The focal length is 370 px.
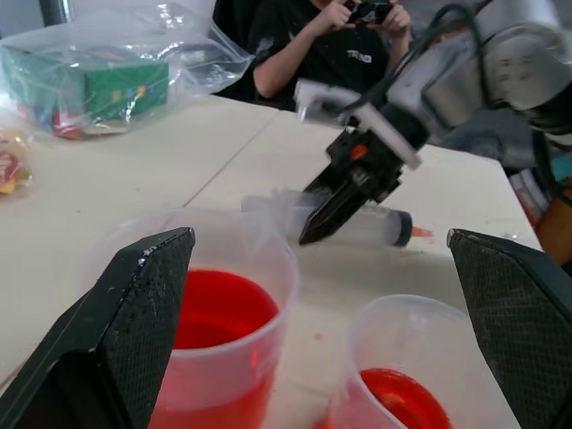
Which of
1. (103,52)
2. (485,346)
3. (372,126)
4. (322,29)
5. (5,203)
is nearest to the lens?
(485,346)

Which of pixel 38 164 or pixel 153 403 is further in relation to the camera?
pixel 38 164

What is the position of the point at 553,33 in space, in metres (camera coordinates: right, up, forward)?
(0.174, 0.118, 0.235)

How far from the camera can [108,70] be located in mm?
464

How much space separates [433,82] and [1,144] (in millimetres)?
411

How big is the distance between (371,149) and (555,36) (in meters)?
0.136

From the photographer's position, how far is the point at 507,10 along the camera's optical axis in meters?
0.247

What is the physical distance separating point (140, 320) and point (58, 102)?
47.4 centimetres

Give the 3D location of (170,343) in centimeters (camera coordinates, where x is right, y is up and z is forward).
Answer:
(-2.6, -2.9, 8.2)

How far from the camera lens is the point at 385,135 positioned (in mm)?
273

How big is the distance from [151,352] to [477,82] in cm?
28.1

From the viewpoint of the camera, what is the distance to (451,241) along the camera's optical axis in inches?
3.93

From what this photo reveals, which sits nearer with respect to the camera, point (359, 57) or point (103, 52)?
point (103, 52)

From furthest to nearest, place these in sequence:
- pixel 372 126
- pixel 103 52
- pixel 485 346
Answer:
pixel 103 52, pixel 372 126, pixel 485 346

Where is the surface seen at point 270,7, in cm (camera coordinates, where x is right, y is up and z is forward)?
(-4.3, 58.3, 102.6)

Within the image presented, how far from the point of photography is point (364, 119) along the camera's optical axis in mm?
278

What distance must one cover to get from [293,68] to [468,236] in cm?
100.5

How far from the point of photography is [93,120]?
1.529 ft

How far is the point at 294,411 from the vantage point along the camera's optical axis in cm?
21.8

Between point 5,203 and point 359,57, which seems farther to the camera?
point 359,57

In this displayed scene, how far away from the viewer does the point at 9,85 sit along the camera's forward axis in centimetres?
45.6

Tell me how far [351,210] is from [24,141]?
37.2 cm

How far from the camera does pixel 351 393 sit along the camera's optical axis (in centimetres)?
16.1
